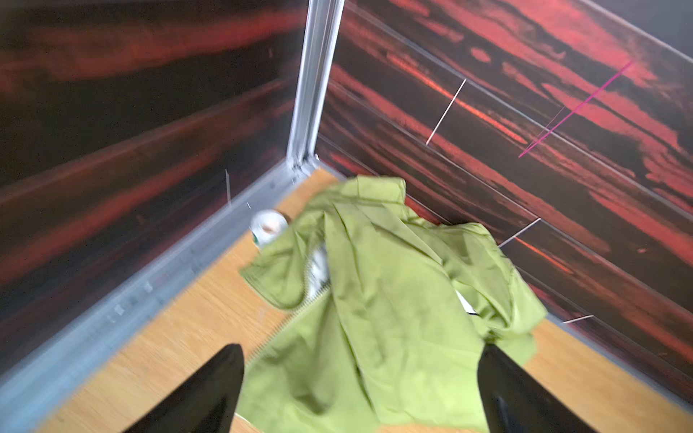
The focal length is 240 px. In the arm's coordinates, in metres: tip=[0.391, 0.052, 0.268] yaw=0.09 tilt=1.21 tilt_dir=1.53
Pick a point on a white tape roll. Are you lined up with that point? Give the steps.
White tape roll: at (268, 223)
Where the gripper would land if lowered straight down: (284, 421)
Offset right in the image ≈ -0.071 m
Offset up in the image ≈ 0.229 m
Image right, in the arm's axes = (cos(yaw), sin(yaw)) = (cos(0.09), sin(0.09)) = (0.996, 0.090)
Image up, in the arm's axes = (-sin(yaw), cos(yaw)) = (-0.090, 0.996)
Move = offset right × image right + offset up × image up = -0.071 × (0.996, 0.090) + 0.229 × (-0.090, 0.996) = (-0.091, 0.222) m
Target = tip + move = (0.391, 0.052) + (-0.091, 0.222) = (0.300, 0.274) m
Distance to move = √((-0.091)² + 0.222²) = 0.240 m
Lined up (within 0.02 m)? 0.240 ≥ 0.02, so no
